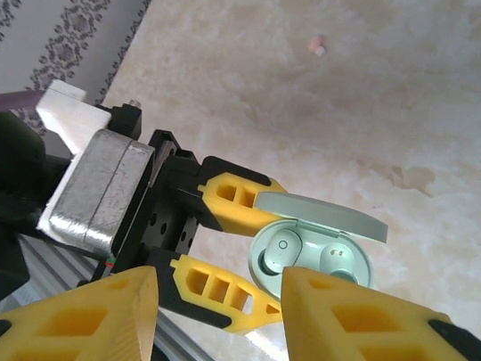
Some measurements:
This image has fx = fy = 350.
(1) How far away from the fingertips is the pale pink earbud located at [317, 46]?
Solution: About 40.2 centimeters.
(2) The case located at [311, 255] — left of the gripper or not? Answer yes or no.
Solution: No.
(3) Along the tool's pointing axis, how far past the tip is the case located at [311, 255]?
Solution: About 6.2 centimeters.
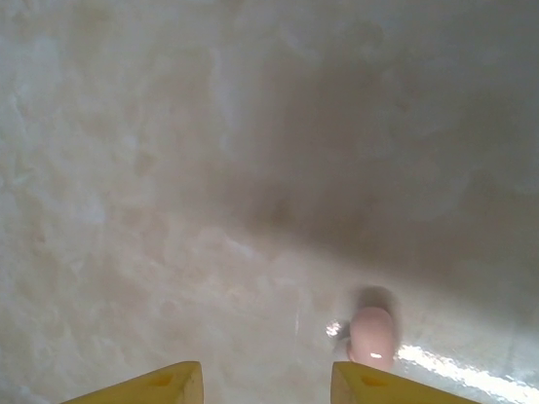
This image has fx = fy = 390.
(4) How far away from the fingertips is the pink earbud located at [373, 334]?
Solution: About 5.3 centimeters.
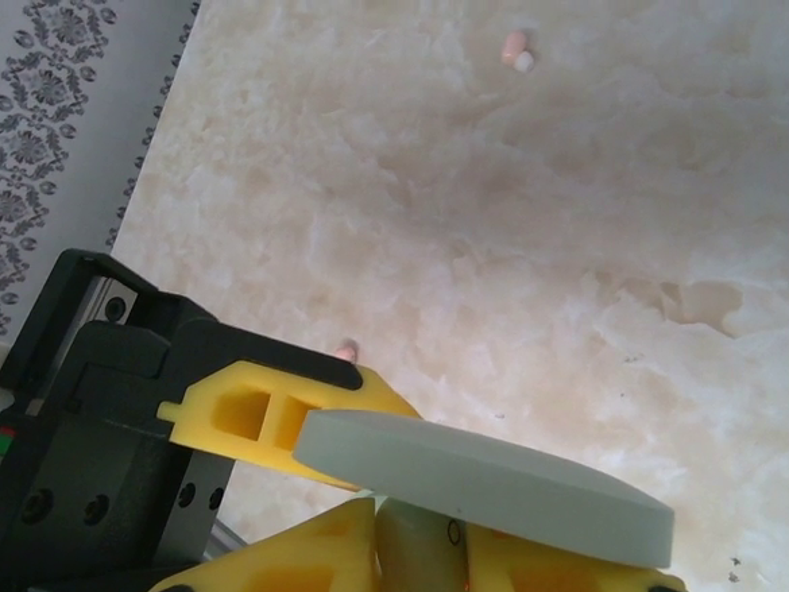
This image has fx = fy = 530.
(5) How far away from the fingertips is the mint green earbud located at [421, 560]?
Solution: About 1.4 centimeters.
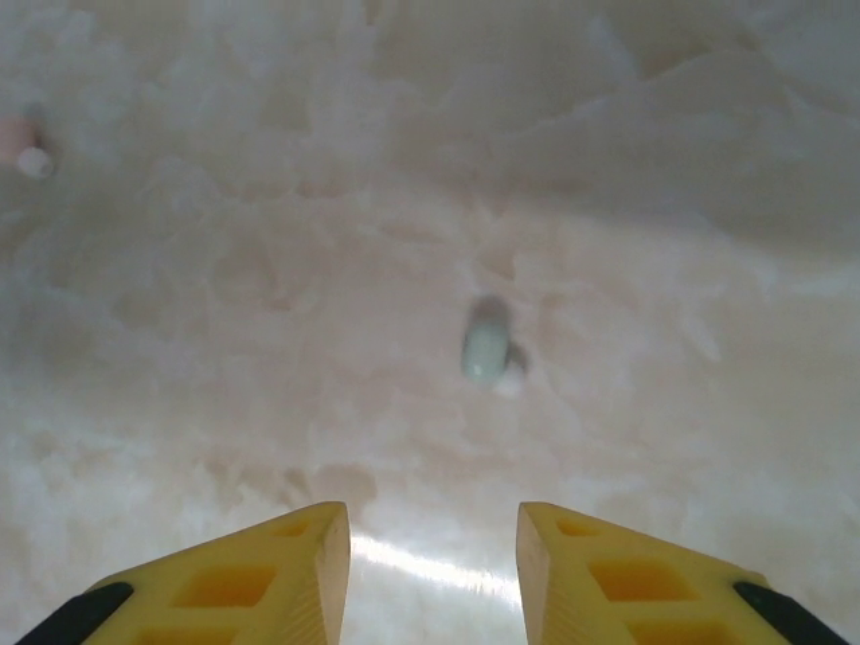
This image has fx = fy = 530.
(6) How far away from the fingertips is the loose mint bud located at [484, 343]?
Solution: About 8.7 centimeters.
